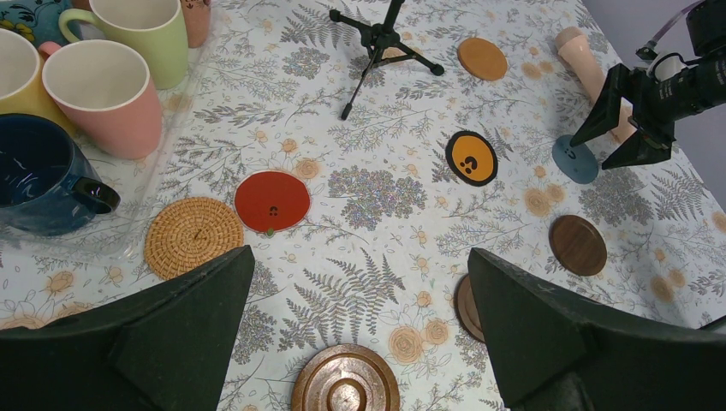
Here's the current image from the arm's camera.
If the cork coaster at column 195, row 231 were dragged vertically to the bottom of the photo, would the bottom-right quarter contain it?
no

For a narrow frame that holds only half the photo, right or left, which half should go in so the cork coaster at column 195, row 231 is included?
left

